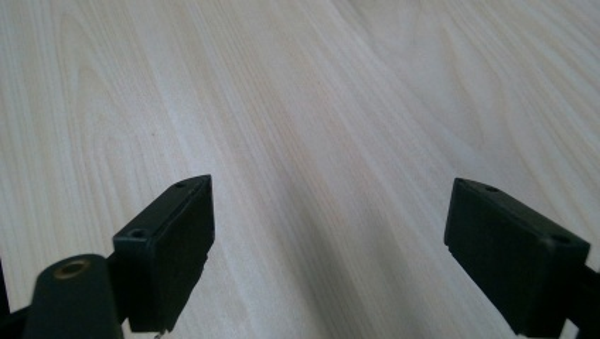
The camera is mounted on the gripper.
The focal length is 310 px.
**Question:** Where along the depth axis is the spot at pixel (x=228, y=212), counting from the camera, in mm? Tell me briefly.
**Answer:** About 150 millimeters.

**Question:** The spot at pixel (x=146, y=197) or the spot at pixel (x=24, y=52), which one's closer? Tell me briefly.
**Answer:** the spot at pixel (x=146, y=197)

**Question:** Figure out the depth difference between the spot at pixel (x=227, y=47) and the closer spot at pixel (x=293, y=219)
Answer in mm. Tell me briefly.
**Answer:** 27 millimeters behind.

**Question:** I want to know how far the spot at pixel (x=244, y=170) is from the spot at pixel (x=360, y=86). Answer in mm. Answer in a sentence.
**Answer:** It comes to 73 millimeters.

**Question:** Straight-line distance, the spot at pixel (x=24, y=52) to the spot at pixel (x=293, y=219), in mm? Tell me briefly.
**Answer:** Roughly 195 millimeters in a straight line.

**Question:** how far away is the spot at pixel (x=244, y=170) from the camera in this shot
Answer in mm. Tell me briefly.
**Answer:** 155 millimeters from the camera.

**Question:** What's the range from the camera to the spot at pixel (x=360, y=86), in mm? Answer in a sentence.
**Answer:** It's 159 millimeters away.

